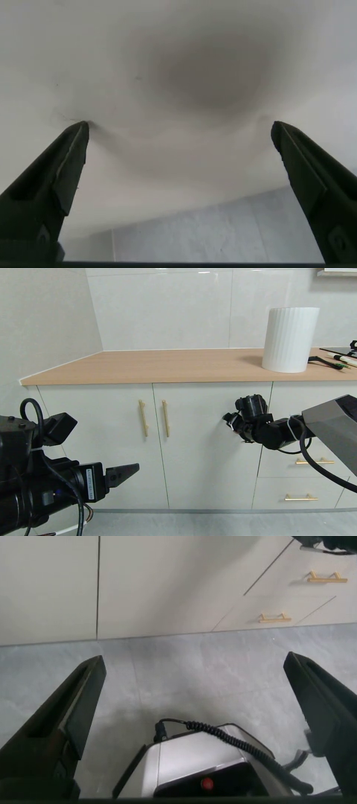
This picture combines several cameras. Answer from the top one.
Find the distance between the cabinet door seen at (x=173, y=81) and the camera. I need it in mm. About 149 mm
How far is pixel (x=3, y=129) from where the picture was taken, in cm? About 15.6 cm
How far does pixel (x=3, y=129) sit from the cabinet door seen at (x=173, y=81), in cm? About 11.8 cm
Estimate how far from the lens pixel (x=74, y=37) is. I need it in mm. About 106 mm
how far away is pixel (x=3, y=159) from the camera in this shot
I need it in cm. About 19.4 cm
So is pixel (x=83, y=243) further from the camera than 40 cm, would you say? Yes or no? Yes
